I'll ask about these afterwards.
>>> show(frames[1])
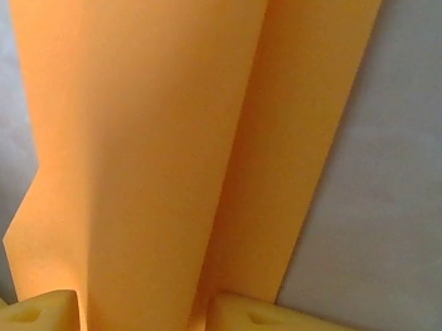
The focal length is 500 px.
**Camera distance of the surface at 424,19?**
approx. 6 centimeters

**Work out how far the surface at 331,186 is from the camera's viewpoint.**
approx. 8 centimeters

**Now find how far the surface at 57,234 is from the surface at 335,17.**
approx. 7 centimeters

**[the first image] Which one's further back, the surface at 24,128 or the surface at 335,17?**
the surface at 24,128

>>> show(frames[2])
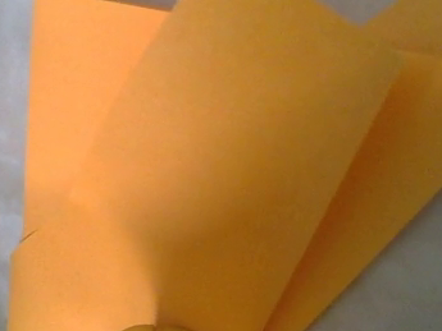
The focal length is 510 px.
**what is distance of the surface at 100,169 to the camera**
approx. 9 centimeters

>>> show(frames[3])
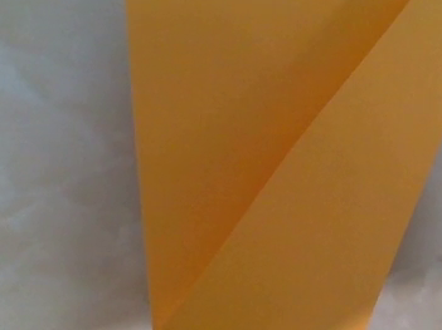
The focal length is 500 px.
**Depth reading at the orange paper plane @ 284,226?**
approx. 9 centimeters

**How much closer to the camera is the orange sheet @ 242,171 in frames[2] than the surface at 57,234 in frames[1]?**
3 centimeters

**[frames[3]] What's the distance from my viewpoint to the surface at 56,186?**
approx. 11 centimeters

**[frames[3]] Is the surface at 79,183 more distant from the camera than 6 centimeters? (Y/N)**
Y

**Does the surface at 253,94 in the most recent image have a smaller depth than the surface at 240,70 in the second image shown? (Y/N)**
N

